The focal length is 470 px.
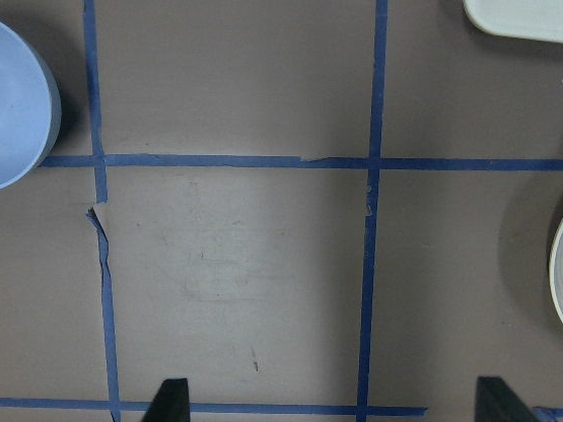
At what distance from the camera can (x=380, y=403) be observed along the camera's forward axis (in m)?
0.45

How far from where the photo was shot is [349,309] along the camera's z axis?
0.44 metres

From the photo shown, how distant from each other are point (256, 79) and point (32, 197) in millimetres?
227

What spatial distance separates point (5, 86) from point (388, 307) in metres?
0.39

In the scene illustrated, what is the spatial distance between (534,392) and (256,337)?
0.28 m

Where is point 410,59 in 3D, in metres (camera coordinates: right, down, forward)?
(0.109, -0.128, 0.398)

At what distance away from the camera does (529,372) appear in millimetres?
444

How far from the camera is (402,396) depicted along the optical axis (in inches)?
17.81

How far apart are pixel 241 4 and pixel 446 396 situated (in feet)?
1.33

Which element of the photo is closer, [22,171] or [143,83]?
[22,171]

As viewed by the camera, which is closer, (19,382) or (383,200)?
(383,200)

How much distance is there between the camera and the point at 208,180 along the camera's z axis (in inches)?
16.61

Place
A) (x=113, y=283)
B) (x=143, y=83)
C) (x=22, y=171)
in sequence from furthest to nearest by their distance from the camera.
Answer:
(x=113, y=283) → (x=143, y=83) → (x=22, y=171)

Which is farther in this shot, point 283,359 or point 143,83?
point 283,359

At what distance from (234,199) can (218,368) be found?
167 mm

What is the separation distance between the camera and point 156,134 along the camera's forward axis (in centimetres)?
41.6

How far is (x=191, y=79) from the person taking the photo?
0.41 m

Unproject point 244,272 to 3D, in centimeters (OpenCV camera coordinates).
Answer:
(-3.4, 5.7, 43.6)

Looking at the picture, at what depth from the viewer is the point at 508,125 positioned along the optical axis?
40.5cm

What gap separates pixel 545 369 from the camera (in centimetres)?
44.3

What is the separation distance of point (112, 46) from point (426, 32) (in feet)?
0.87

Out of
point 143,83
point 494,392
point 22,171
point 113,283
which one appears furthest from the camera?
point 113,283

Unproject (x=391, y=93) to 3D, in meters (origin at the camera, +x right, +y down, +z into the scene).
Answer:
(0.094, -0.100, 0.403)
